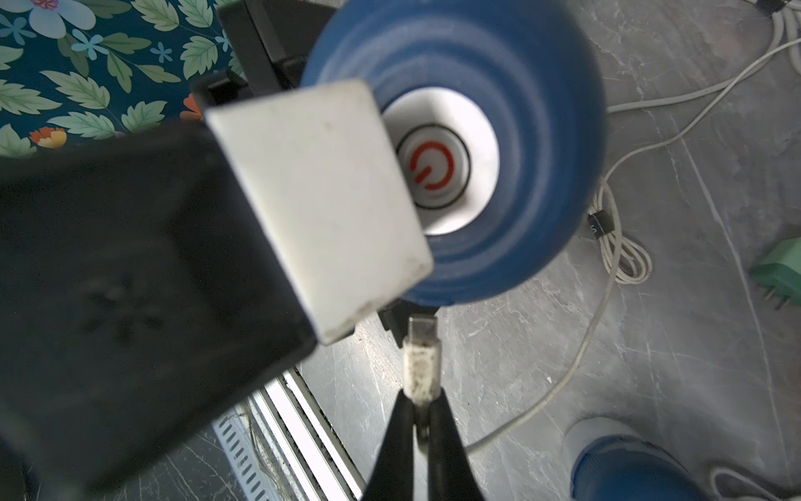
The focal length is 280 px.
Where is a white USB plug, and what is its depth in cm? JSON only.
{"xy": [422, 355], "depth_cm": 8.3}
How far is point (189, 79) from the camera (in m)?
0.521
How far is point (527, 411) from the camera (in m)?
0.300
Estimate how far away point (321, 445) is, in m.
0.351
